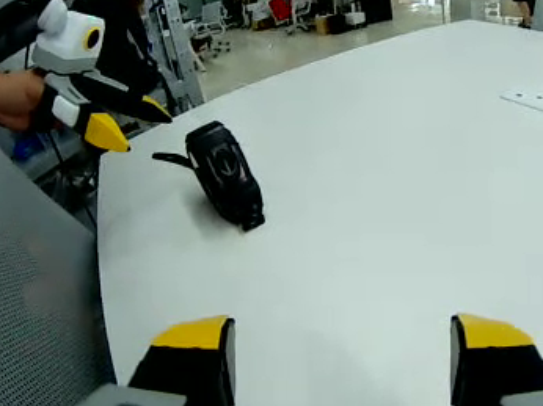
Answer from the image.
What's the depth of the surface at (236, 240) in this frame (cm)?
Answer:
about 31cm
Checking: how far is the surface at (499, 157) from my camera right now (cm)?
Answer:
about 29cm
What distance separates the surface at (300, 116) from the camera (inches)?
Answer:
about 19in
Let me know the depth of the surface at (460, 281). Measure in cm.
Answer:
about 21cm
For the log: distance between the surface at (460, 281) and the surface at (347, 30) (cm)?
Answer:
about 503cm
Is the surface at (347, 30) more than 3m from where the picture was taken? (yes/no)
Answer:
yes
